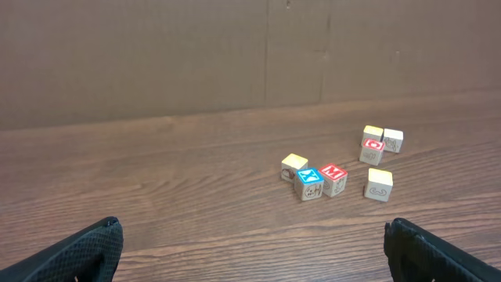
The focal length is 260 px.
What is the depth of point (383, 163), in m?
0.423
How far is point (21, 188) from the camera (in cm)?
38.0
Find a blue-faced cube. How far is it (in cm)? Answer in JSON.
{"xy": [308, 183], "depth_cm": 33.6}
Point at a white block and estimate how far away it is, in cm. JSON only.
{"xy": [378, 187], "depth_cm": 33.8}
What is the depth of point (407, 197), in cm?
35.2
